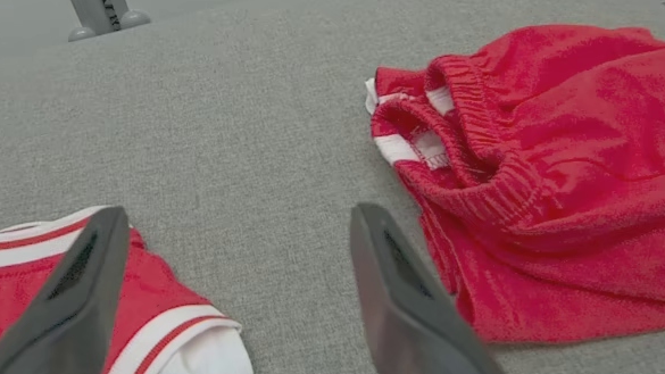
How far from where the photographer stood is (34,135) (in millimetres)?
316

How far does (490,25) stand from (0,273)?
31.5 centimetres

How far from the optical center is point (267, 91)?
332 mm

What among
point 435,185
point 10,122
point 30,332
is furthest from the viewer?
point 10,122

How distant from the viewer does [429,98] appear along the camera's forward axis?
11.21 inches

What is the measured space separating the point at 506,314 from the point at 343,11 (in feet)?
0.858

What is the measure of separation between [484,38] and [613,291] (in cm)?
19.1

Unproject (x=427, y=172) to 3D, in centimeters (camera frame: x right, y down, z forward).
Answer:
(4.0, -0.7, 25.2)

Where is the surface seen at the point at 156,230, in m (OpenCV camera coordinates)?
(-0.084, 0.021, 0.256)

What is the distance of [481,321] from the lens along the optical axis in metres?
0.203

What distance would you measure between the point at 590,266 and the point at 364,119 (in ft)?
0.435

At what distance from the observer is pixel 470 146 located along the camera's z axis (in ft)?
0.763

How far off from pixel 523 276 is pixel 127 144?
8.24 inches

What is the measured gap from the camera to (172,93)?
0.339 metres

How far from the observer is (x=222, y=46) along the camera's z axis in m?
0.382

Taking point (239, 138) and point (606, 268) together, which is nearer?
point (606, 268)

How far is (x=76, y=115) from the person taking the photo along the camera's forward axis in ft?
1.084

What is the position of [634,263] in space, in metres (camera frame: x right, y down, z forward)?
(0.103, 0.026, 0.214)

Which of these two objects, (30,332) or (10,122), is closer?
(30,332)

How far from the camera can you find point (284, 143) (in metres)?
0.296

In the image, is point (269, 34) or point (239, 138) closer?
point (239, 138)

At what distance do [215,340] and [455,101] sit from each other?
0.142m

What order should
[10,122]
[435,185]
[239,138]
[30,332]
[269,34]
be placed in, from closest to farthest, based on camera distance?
[30,332], [435,185], [239,138], [10,122], [269,34]
